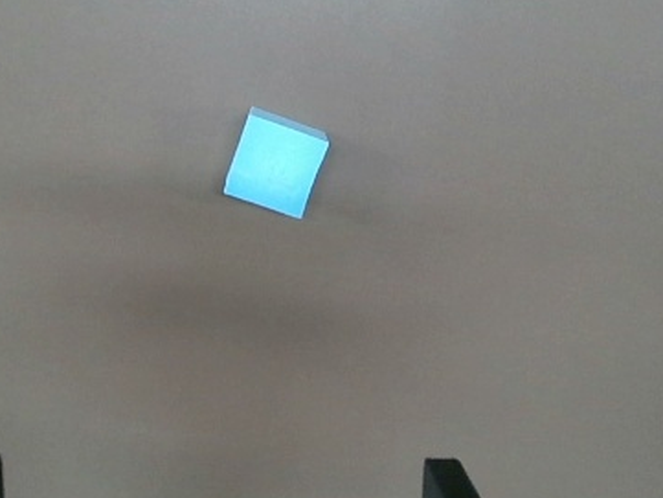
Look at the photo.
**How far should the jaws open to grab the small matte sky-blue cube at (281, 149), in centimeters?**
about 6.1 centimeters

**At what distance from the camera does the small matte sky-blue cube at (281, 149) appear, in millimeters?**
about 523 millimeters

